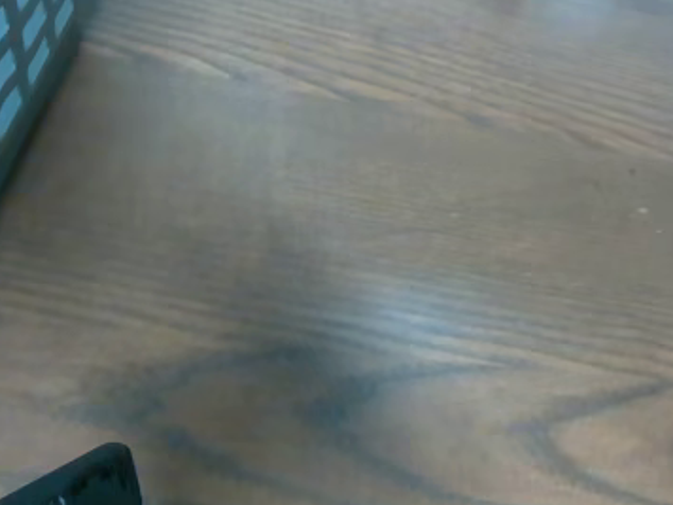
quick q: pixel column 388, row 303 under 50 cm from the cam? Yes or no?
yes
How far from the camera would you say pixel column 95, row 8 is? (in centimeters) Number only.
41.8
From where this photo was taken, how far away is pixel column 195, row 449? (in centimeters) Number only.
28.6
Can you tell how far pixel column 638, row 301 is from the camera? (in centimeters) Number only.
36.8
